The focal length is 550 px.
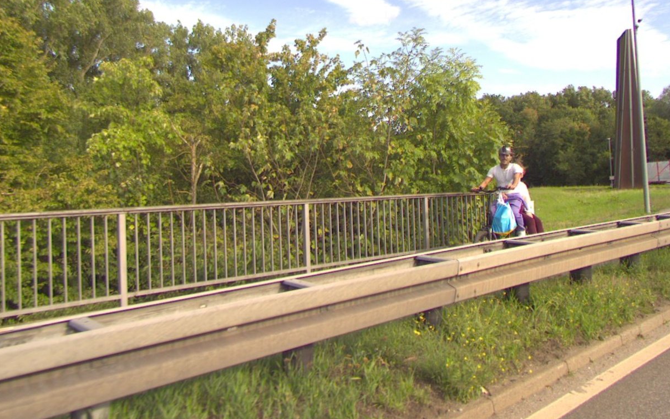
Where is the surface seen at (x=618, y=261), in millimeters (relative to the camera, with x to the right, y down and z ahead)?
(3412, 591, 7103)

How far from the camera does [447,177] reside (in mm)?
9860

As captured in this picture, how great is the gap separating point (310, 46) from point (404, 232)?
22.6 ft

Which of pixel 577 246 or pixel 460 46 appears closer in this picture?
pixel 577 246

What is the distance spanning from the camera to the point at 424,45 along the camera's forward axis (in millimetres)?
9995

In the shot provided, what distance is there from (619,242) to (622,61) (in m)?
46.6

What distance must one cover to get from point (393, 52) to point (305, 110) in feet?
8.15

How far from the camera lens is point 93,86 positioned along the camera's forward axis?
39.6ft

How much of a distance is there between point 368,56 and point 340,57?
399cm

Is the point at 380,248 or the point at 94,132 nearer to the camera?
the point at 380,248

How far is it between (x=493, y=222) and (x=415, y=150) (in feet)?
6.83

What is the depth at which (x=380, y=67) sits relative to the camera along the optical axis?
913 cm

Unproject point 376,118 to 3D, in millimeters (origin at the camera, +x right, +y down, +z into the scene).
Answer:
(729, -1548, 9715)

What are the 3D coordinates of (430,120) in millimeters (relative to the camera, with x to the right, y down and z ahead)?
(1701, -1531, 9920)

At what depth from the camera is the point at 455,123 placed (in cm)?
966

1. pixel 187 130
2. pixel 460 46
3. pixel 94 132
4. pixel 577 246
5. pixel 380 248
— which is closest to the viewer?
pixel 577 246

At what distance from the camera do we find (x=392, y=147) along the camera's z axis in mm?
9644

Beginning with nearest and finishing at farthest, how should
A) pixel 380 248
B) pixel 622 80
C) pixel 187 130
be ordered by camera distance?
1. pixel 380 248
2. pixel 187 130
3. pixel 622 80

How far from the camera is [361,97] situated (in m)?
10.1

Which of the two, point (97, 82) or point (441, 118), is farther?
point (97, 82)

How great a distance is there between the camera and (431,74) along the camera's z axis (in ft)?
30.4

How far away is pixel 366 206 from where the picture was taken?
9714 mm

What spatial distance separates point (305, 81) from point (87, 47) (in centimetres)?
6047
